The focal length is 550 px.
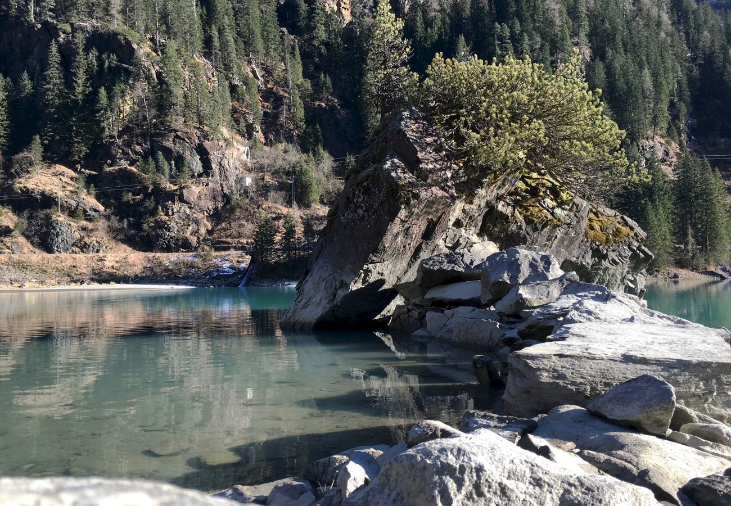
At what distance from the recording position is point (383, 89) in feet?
100.0

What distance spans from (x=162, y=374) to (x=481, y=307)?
31.6 ft

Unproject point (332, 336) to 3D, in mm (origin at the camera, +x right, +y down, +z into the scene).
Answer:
(-1182, 3001, 19875)

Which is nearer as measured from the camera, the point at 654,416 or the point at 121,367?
the point at 654,416

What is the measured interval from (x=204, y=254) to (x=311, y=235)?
597 inches

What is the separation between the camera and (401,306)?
70.0 feet

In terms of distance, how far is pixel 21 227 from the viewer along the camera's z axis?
249ft

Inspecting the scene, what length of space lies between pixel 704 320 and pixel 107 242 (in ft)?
251

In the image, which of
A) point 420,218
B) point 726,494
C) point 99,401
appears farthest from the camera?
point 420,218

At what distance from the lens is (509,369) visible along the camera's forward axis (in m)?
8.61

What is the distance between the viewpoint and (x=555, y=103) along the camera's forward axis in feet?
76.2

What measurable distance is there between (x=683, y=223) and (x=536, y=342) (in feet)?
229

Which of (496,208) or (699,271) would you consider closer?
(496,208)

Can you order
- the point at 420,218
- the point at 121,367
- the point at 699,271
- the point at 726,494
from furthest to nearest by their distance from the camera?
the point at 699,271, the point at 420,218, the point at 121,367, the point at 726,494

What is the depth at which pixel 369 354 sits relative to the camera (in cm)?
1582

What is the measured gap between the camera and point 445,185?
2086 cm

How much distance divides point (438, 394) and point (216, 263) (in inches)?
2677

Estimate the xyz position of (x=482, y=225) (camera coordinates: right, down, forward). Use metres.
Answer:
(4.98, -1.18, 23.48)

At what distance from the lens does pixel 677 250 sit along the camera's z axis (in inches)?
2771

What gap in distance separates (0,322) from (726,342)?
2823cm

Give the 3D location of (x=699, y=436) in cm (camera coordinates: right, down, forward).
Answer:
(368, 202, 610)

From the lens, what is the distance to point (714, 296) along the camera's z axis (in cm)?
3644

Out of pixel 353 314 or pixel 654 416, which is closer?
pixel 654 416
